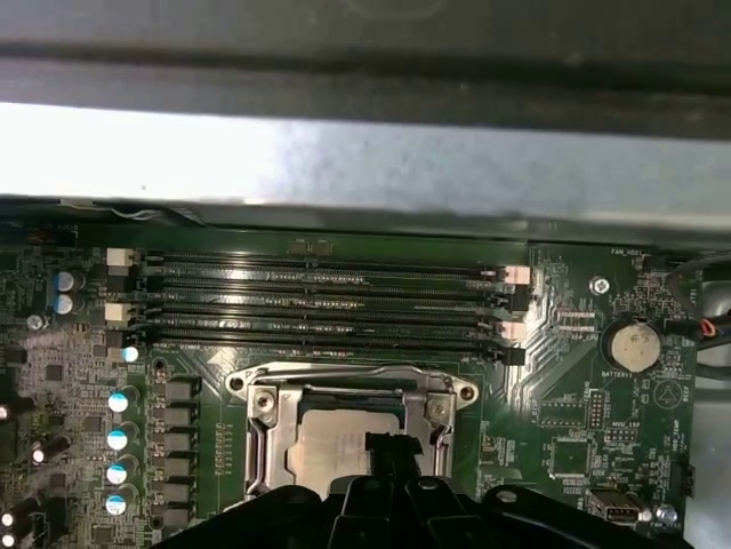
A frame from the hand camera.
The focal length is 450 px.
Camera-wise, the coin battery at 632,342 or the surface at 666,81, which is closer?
surface at 666,81
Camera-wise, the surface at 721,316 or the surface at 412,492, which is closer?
surface at 412,492
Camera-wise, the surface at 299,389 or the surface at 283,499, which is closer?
surface at 283,499
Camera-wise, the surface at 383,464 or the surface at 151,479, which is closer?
surface at 383,464
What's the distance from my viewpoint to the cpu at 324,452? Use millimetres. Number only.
180
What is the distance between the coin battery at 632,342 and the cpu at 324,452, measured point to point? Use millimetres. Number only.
132
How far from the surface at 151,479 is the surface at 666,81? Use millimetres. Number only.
214
